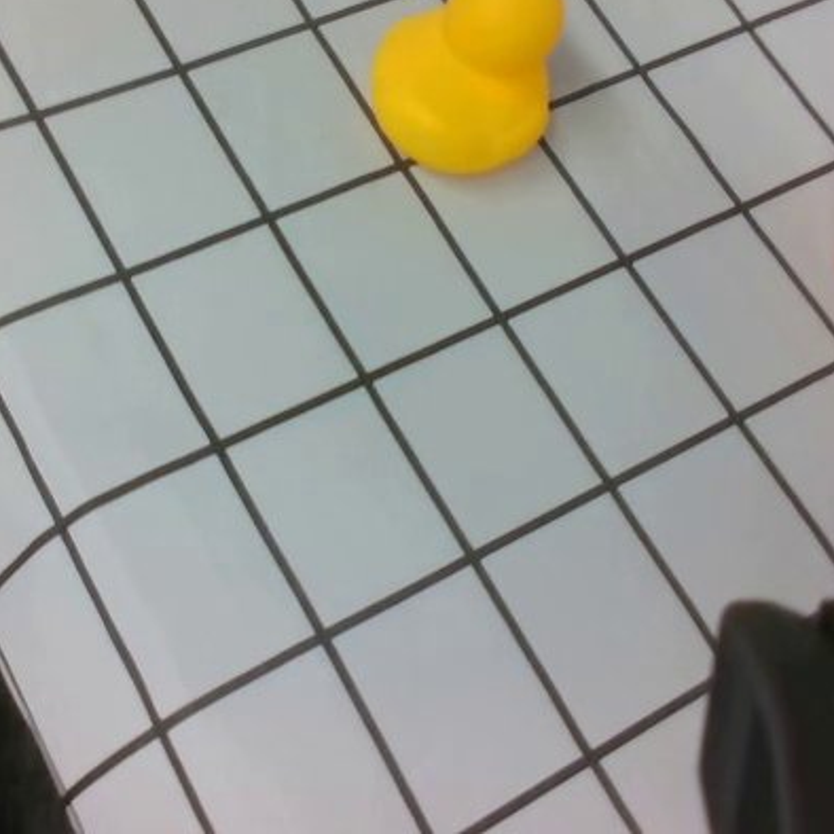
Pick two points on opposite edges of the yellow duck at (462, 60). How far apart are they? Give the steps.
True size ≈ 5.3 cm
Endpoints: (377, 47), (546, 73)
Apparent size = √((546 − 377)² + (73 − 47)²) = 171 px
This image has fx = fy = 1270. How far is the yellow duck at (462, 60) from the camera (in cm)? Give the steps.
Depth = focal length × true size / apparent size = 1270 × 5.3 / 171 = 39.4 cm
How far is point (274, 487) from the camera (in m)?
0.350
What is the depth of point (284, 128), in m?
0.400
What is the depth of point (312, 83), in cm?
41.0
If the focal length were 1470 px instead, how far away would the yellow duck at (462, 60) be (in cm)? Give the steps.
Depth = focal length × true size / apparent size = 1470 × 5.3 / 171 = 45.6 cm
